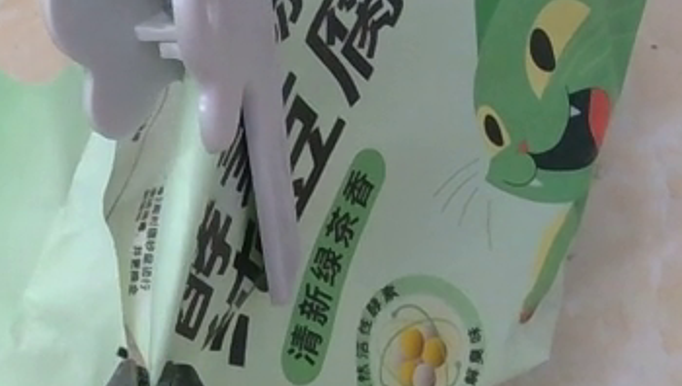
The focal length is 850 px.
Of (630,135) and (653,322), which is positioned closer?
(653,322)

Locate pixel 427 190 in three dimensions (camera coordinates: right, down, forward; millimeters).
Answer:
(19, 0, 205)

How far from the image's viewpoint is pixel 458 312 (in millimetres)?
223

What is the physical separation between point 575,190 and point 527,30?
53 millimetres

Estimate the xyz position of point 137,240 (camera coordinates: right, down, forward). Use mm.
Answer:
(-34, 8, 137)

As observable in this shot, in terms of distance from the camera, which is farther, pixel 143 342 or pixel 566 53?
pixel 566 53

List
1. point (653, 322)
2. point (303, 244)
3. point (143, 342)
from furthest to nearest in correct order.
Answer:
point (653, 322)
point (303, 244)
point (143, 342)

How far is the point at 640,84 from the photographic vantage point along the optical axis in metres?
0.353

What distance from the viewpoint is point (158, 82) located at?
0.124 m

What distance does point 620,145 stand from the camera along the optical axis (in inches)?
13.56

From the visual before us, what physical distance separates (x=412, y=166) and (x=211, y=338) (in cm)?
7.2

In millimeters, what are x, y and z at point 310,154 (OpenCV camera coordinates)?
(-7, -7, 171)

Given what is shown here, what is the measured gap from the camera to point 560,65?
0.236 meters

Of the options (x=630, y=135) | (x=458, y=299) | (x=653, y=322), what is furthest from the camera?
(x=630, y=135)

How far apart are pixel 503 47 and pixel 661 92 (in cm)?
15.6

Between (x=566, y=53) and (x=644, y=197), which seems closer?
(x=566, y=53)

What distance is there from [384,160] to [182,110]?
68mm

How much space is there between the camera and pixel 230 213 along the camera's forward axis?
0.146 metres

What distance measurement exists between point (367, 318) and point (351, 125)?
45 millimetres

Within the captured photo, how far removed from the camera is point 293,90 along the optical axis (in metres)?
0.164

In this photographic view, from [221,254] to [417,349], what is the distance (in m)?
0.083

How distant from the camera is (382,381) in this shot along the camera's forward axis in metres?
0.205

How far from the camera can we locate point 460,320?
0.224 meters
